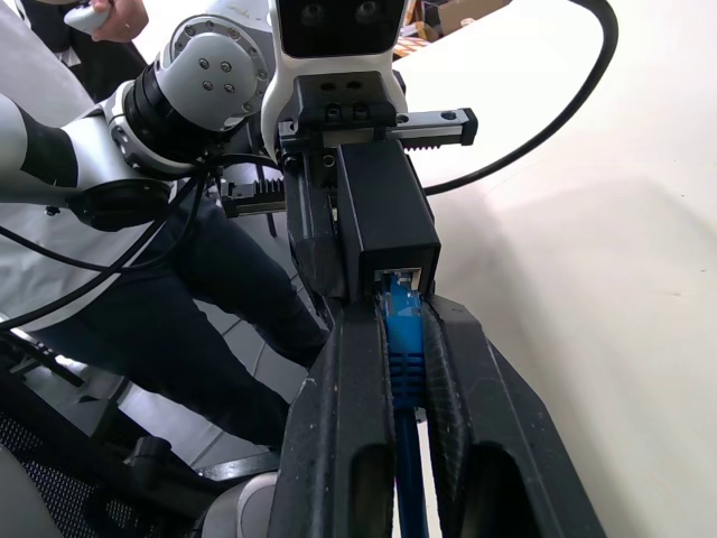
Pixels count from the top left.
Taking 10 cm as the threshold, is the spot at (19,136) beyond it from the camera?
Yes.
Can you tell how far the spot at (504,224) is from the camera?
About 27.5 cm.
Please tell me whether the spot at (283,27) or the spot at (46,241) is farther from the camera.
The spot at (46,241).
